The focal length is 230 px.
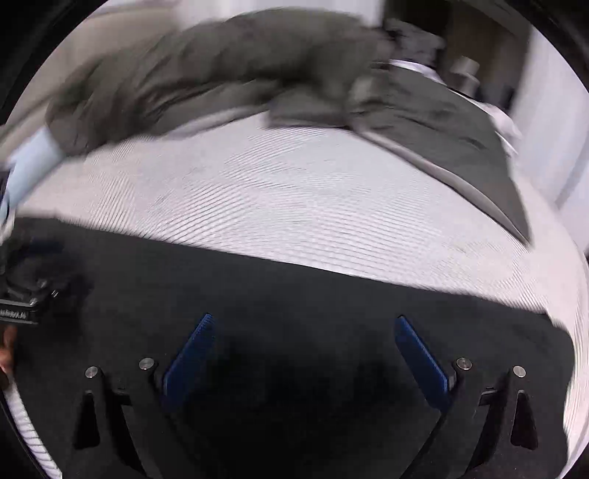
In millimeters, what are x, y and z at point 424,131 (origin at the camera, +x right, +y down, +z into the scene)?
(286, -279, 408)

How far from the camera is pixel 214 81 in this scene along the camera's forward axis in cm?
39.1

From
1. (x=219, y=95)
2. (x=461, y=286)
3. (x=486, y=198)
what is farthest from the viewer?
(x=219, y=95)

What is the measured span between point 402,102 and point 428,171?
0.280m

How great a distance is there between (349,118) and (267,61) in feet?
0.851

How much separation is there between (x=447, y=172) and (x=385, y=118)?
7.85 inches

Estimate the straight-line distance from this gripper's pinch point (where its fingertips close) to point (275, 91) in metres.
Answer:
0.528

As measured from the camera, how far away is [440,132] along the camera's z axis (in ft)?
1.387

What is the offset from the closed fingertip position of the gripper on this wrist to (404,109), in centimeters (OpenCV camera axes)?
(25.7, -38.9, 30.5)

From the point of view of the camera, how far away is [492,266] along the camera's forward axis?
205mm

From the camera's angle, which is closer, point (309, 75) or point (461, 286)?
point (461, 286)

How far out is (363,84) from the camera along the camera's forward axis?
0.433m

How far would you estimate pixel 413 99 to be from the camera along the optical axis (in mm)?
458

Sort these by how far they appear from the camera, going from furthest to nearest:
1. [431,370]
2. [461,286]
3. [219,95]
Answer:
1. [219,95]
2. [461,286]
3. [431,370]

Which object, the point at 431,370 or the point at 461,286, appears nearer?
the point at 431,370

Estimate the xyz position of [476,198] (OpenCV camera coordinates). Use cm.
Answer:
(29.8, -9.0, 28.7)

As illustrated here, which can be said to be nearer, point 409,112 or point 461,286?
point 461,286

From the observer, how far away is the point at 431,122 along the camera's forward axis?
16.78 inches

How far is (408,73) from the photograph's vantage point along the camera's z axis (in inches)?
19.58

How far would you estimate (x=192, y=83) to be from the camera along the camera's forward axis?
0.366 m

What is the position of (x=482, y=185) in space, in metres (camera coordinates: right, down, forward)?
(0.340, -0.124, 0.304)

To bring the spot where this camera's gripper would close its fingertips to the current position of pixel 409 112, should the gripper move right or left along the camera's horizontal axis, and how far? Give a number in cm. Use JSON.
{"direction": "right", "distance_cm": 26.9}

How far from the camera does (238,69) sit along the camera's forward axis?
400 millimetres

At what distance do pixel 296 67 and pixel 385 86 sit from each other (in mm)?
252

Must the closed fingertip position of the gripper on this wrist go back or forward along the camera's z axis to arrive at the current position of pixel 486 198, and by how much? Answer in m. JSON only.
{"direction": "forward", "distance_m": 0.155}

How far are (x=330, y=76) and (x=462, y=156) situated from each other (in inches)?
14.54

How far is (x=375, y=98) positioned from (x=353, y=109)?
0.100m
